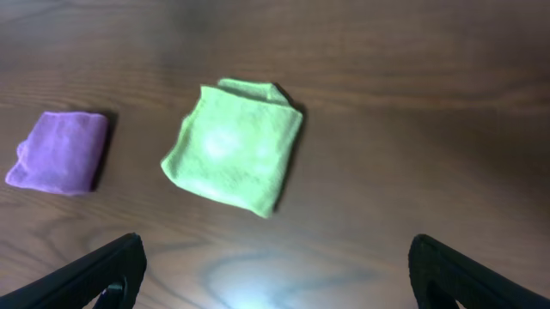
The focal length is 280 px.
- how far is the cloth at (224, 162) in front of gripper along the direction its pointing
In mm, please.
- 234 millimetres
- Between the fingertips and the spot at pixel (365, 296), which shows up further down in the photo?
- the spot at pixel (365, 296)
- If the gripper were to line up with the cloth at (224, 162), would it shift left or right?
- left
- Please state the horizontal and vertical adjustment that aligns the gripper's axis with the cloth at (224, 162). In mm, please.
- left by 60 millimetres, down by 81 millimetres
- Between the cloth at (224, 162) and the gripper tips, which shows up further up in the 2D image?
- the cloth at (224, 162)
